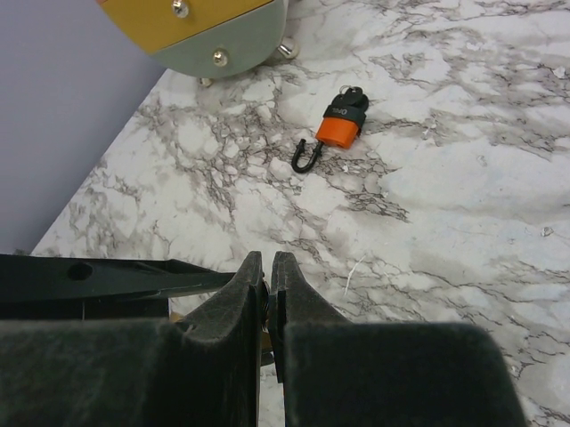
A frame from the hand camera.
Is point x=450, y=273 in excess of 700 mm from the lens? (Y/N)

N

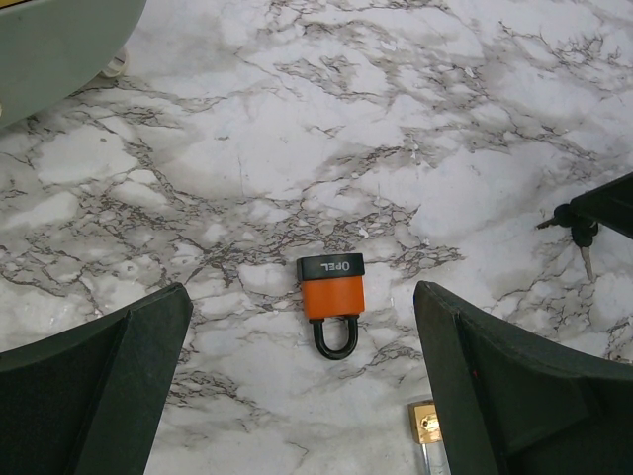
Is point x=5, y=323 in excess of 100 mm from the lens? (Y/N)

Y

